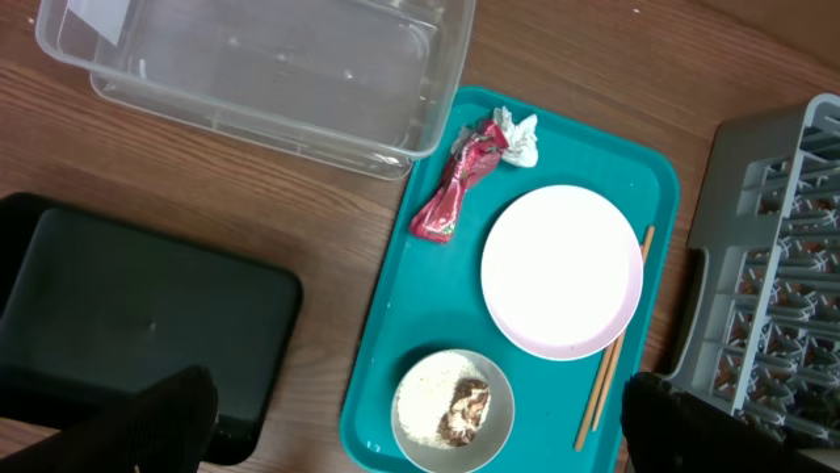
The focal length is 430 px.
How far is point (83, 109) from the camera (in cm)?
40.9
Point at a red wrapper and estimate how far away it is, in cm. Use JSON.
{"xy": [474, 162], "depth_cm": 42.4}
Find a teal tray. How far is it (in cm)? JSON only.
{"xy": [429, 315], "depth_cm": 45.2}
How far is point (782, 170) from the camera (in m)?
0.423
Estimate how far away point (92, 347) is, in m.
0.400
